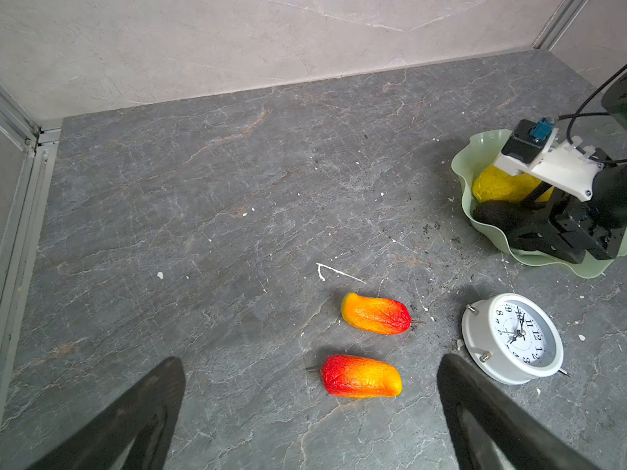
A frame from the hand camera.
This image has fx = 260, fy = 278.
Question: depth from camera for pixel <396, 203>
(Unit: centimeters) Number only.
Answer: 41.1

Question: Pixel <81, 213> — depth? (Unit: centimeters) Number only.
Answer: 37.0

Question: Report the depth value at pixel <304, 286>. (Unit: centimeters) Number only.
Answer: 34.2

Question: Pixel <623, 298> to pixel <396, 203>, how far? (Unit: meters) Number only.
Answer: 0.319

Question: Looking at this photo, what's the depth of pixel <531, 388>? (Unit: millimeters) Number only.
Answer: 304

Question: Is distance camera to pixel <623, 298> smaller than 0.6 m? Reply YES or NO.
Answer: YES

